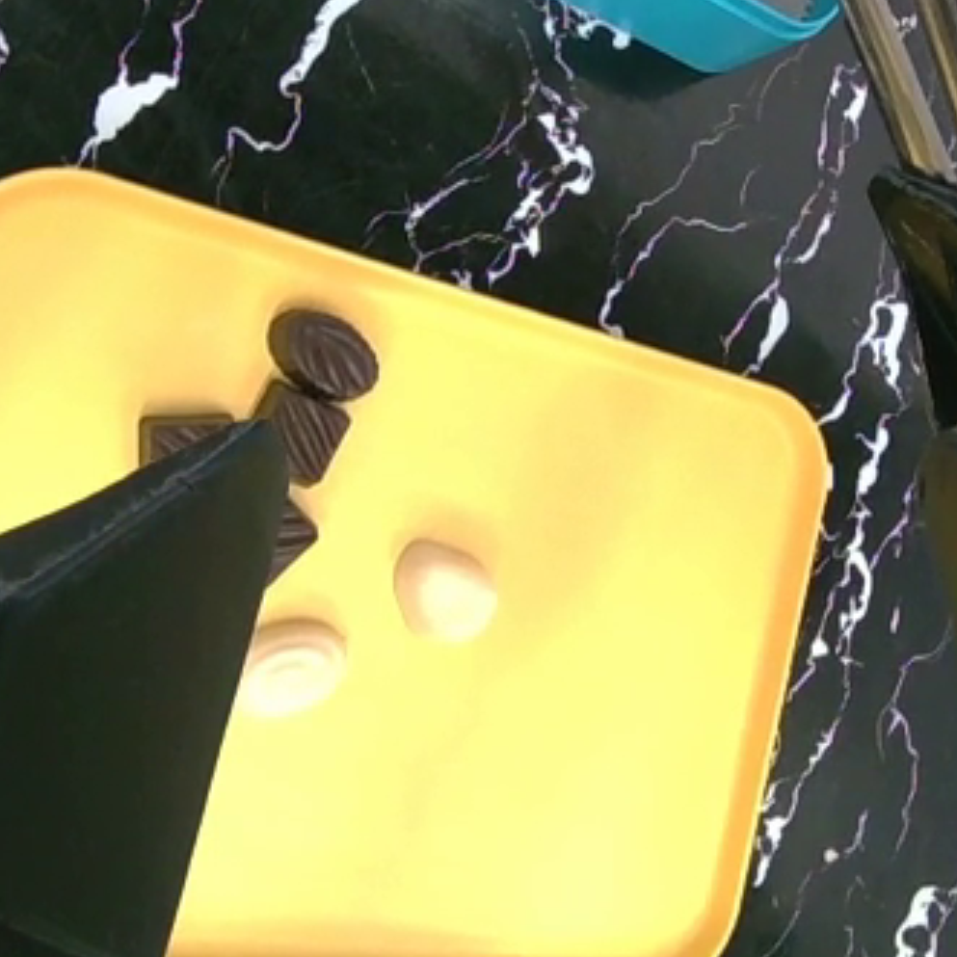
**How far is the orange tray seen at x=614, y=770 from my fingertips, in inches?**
11.3

